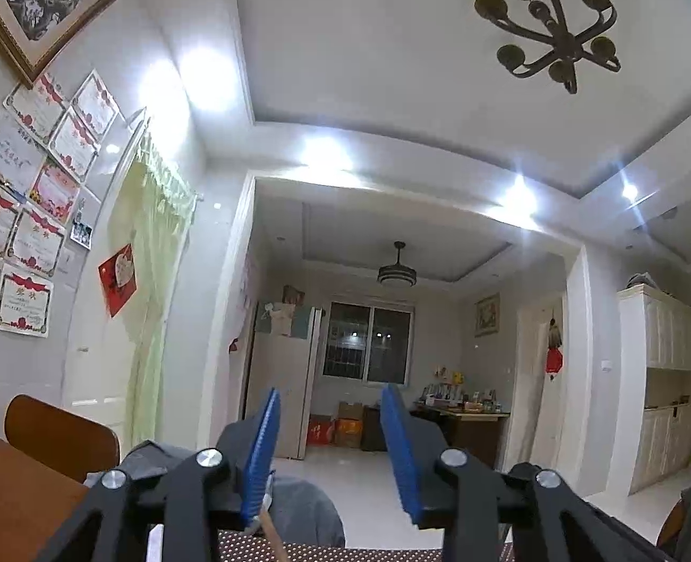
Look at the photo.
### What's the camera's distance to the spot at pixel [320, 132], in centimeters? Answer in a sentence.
The camera is separated from the spot at pixel [320, 132] by 205.2 centimeters.

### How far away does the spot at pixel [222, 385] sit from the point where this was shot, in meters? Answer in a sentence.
Relative to the camera, the spot at pixel [222, 385] sits at a depth of 2.177 meters.

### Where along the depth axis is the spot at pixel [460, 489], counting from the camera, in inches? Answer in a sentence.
The spot at pixel [460, 489] sits 2.7 inches from the camera.

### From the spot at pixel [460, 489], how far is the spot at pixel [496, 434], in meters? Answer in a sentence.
The real-world distance between the spot at pixel [460, 489] and the spot at pixel [496, 434] is approximately 3.951 meters.

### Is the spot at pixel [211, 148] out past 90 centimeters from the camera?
yes

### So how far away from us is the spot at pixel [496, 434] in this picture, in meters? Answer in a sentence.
From the lens, the spot at pixel [496, 434] is about 3.193 meters away.

